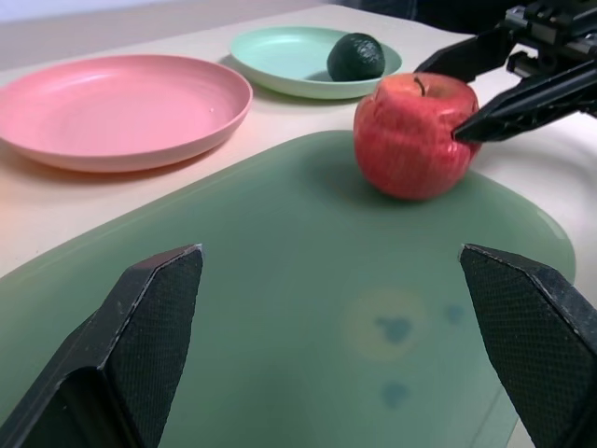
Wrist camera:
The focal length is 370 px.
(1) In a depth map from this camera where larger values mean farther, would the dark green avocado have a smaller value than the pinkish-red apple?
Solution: no
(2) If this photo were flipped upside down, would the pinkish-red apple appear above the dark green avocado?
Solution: yes
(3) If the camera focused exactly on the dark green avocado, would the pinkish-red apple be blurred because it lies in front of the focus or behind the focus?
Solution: in front of the focus
